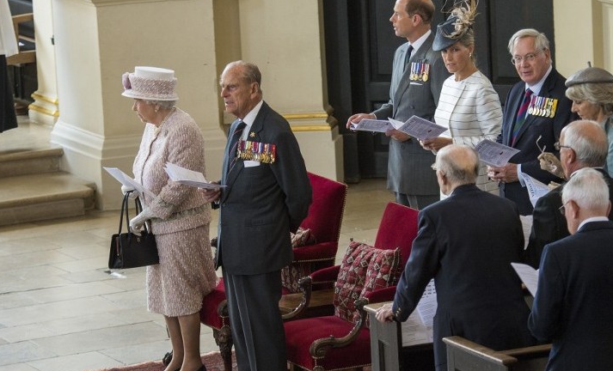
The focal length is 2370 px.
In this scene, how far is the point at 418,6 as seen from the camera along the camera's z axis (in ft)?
42.8

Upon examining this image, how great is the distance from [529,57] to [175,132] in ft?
5.86

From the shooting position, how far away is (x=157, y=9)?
20.9 meters

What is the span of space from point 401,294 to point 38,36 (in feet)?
54.2

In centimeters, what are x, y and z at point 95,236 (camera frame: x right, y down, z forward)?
(-171, 42, 1927)

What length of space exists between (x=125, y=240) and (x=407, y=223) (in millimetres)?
1515

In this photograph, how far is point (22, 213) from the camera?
2035 cm

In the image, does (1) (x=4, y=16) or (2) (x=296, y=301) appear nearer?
(2) (x=296, y=301)

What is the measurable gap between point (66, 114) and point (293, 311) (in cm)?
1095

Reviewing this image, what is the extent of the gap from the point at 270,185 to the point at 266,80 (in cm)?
1121

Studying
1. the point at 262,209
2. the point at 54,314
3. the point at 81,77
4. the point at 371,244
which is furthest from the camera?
the point at 81,77

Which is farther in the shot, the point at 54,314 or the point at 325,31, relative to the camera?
the point at 325,31

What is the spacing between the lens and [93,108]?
21.2 metres

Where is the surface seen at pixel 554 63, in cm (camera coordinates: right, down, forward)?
(188, -92, 1798)

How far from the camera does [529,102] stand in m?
11.3

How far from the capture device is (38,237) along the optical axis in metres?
19.3

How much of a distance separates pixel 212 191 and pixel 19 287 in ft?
19.0

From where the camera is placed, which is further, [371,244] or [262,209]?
[371,244]

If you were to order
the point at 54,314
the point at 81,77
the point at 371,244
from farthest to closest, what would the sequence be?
the point at 81,77 → the point at 371,244 → the point at 54,314

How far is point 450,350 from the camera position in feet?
28.6

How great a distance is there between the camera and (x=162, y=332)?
14.1m

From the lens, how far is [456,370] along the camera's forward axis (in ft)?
28.5

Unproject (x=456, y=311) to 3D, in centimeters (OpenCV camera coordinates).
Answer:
(56, 47, 881)
